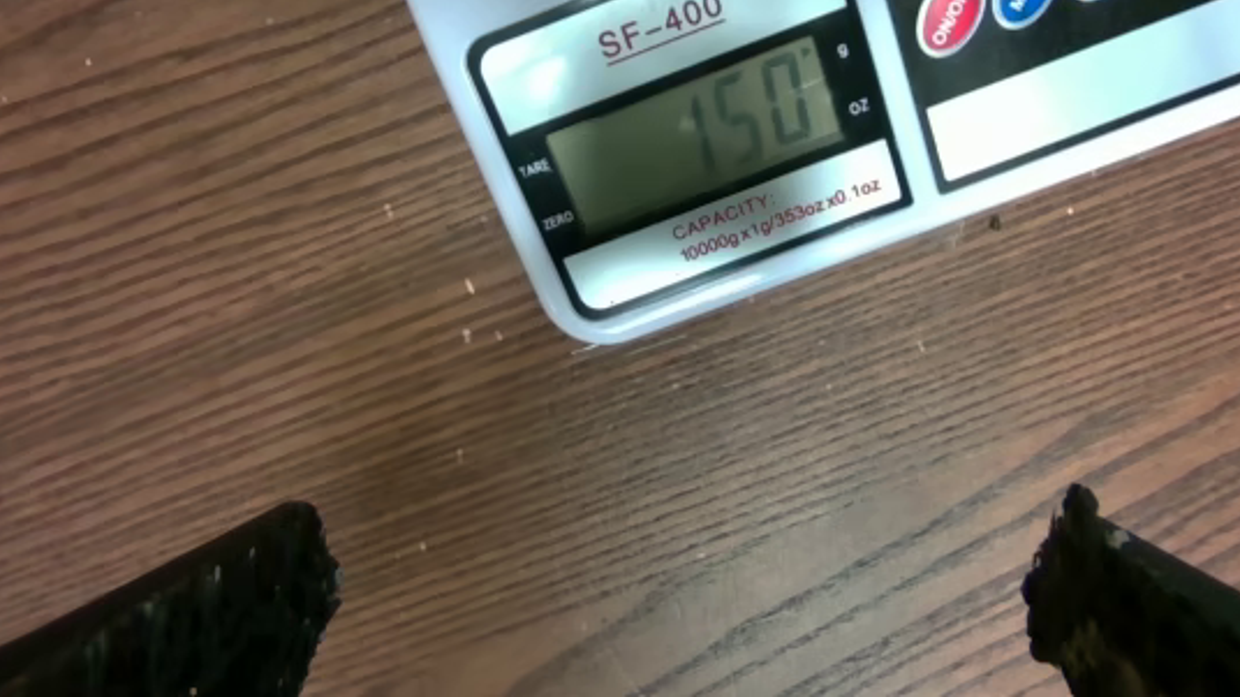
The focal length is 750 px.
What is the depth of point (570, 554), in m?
0.172
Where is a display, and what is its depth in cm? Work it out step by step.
Position in the image: (646, 156)
Edge pixels: (568, 187), (830, 87)
Span in the image = √((830 - 568)² + (187 - 87)²) = 280 px
Real span ≈ 5.1 cm
Distance from the camera = focal length · real span / span in the image = 750 · 5.1 / 280 = 13.7 cm
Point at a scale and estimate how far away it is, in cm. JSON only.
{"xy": [780, 59], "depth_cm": 13.5}
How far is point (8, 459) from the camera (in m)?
0.164
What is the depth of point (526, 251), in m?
0.142
